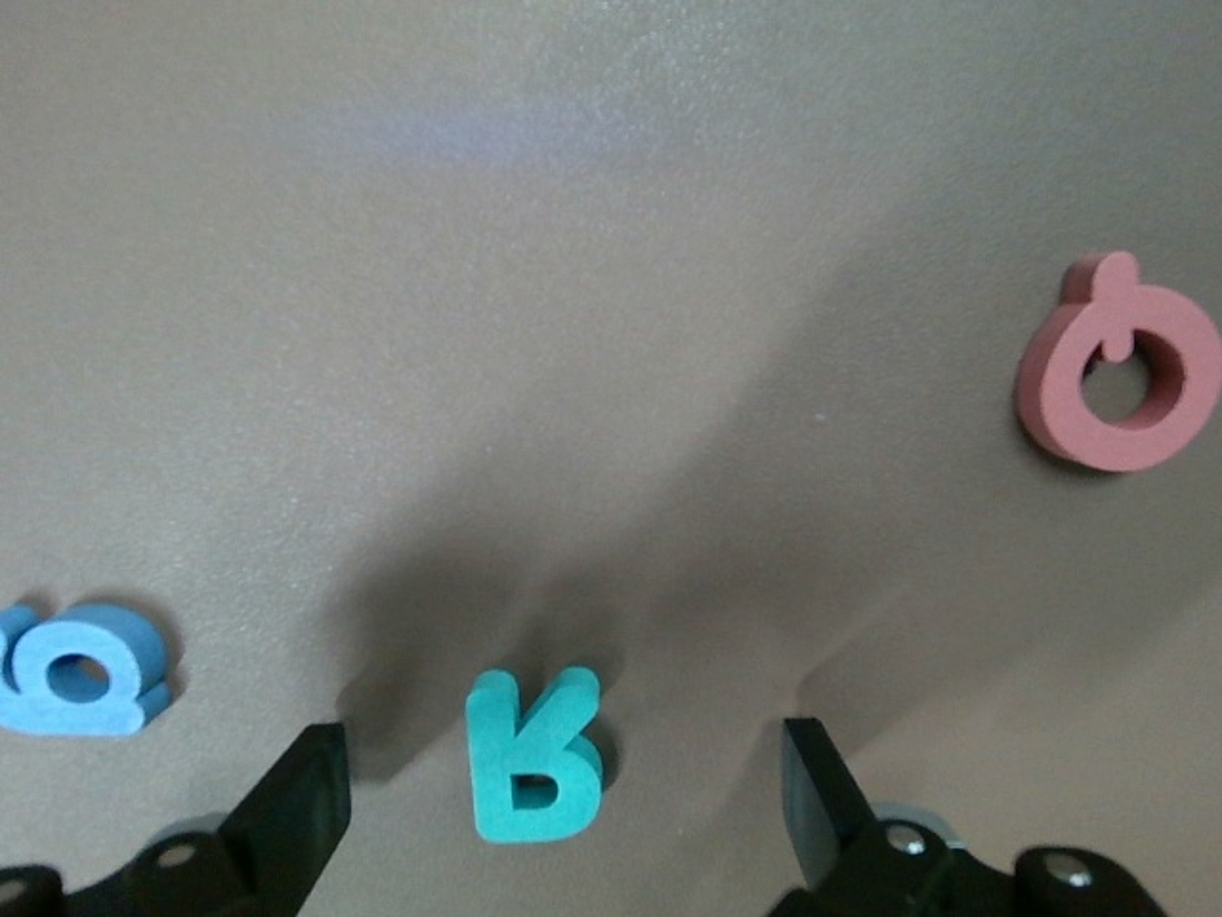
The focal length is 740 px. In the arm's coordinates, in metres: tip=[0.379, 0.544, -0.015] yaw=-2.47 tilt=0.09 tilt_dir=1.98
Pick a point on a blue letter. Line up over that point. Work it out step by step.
Blue letter: at (537, 772)
Going straight down, the gripper lands at: (566, 730)
Error right in the image: about -0.004 m
Error up in the image: about 0.003 m
Image right, in the arm's axes = (cos(yaw), sin(yaw)) = (cos(-2.47), sin(-2.47)) = (-0.783, -0.622)
Image up, in the arm's axes = (-sin(yaw), cos(yaw)) = (0.622, -0.783)
Move = error right * image right + error up * image up = -0.004 * (-0.783, -0.622) + 0.003 * (0.622, -0.783) = (0.005, 0.000) m
New position = tip + move = (0.379, 0.544) + (0.005, 0.000) = (0.384, 0.544) m
Distance to move = sqrt(0.005^2 + 0.000^2) = 0.005 m
Already lined up (within 0.02 m)? 0.005 < 0.02, so yes
